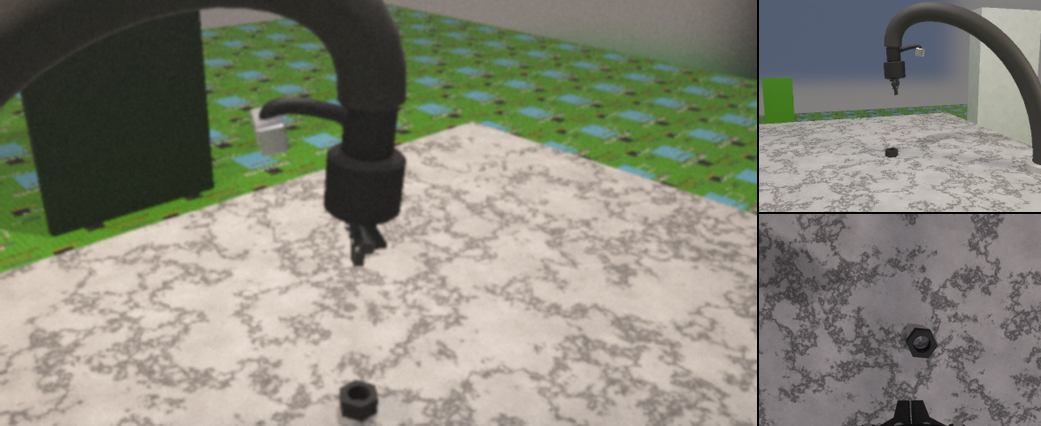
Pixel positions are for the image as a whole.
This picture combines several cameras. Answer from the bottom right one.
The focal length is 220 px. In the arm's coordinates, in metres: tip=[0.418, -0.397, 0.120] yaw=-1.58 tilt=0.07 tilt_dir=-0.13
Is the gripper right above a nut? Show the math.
Nut: at (924, 350)
Where the gripper would land: (903, 333)
Error right in the image ≈ 0.031 m
Error up in the image ≈ -0.023 m
Image right, in the arm's axes = (cos(yaw), sin(yaw)) = (cos(-1.58), sin(-1.58)) = (-0.009, -1.000)
Image up, in the arm's axes = (-sin(yaw), cos(yaw)) = (1.000, -0.009)
Move = error right · image right + error up · image up = 0.031 · (-0.009, -1.000) + (-0.023) · (1.000, -0.009) = (-0.023, -0.031) m
Goal = tip + move = (0.418, -0.397) + (-0.023, -0.031) = (0.395, -0.428) m
Distance to move = √((-0.023)² + (-0.031)²) = 0.039 m
Lined up (within 0.02 m)? 0.039 ≥ 0.02, so no
